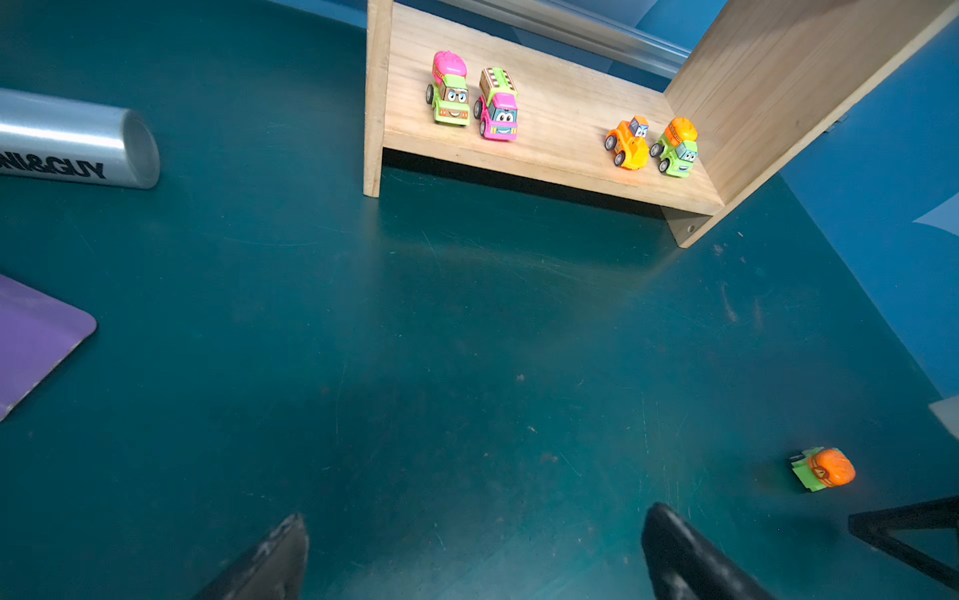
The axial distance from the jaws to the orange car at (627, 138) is thirty-one centimetres.
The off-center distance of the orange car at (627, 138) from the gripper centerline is sixteen centimetres to the right.
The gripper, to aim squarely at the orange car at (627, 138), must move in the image up.
